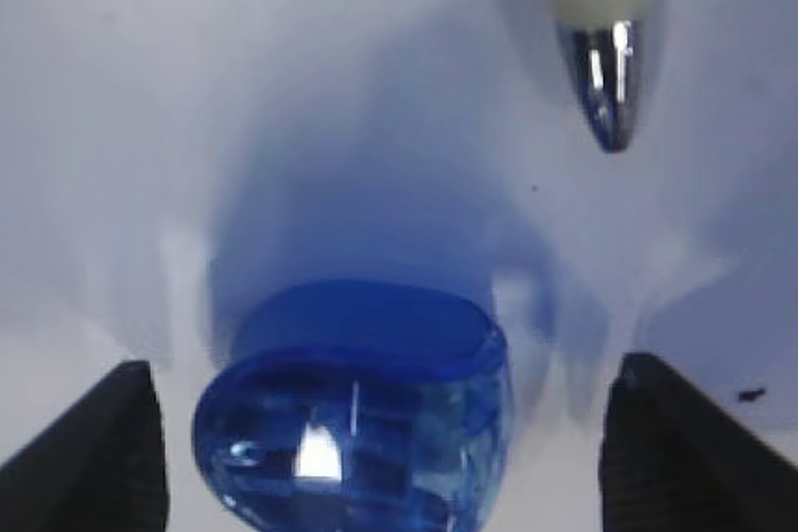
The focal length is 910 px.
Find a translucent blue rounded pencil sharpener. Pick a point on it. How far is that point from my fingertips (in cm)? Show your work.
Where the fingertips would meet: at (376, 382), depth ~ 12.1 cm
Translucent blue rounded pencil sharpener: at (351, 432), depth ~ 11.2 cm
Ahead = object depth - fingertip depth = 11.2 - 12.1 = -0.9 cm
Right of the fingertips ~ -0.3 cm
Down from the fingertips ~ 0.4 cm
Straight-line distance = sqrt(ahead**2 + right**2 + down**2) = sqrt((-0.9)**2 + (-0.3)**2 + 0.4**2) = 1.0 cm
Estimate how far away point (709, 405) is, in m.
0.100
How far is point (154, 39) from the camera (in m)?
0.116
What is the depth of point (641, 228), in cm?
11.5
